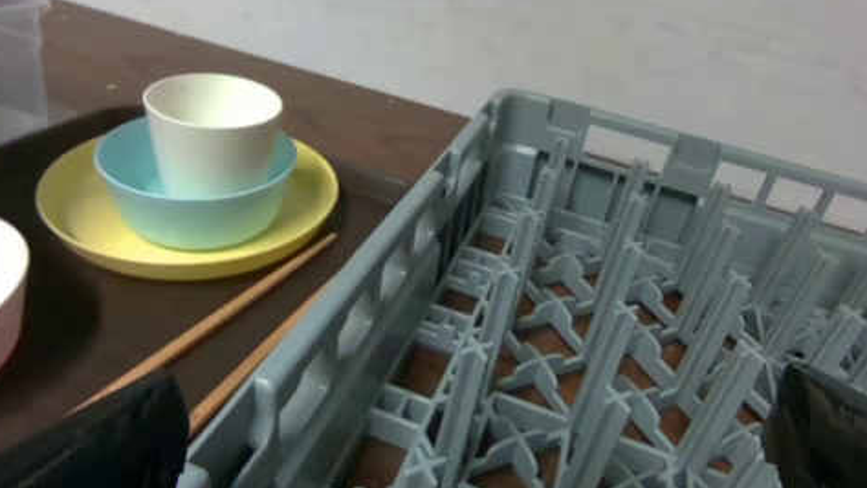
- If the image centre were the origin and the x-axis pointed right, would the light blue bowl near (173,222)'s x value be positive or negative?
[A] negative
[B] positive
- [A] negative
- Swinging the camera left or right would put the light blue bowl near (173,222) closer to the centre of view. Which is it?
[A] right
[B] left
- [B] left
